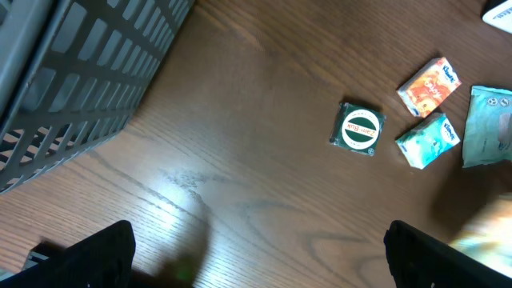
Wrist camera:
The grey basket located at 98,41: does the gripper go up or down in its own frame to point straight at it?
Up.
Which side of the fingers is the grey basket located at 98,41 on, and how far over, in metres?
Left: 0.099 metres.
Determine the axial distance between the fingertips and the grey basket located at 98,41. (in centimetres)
10.2 centimetres.
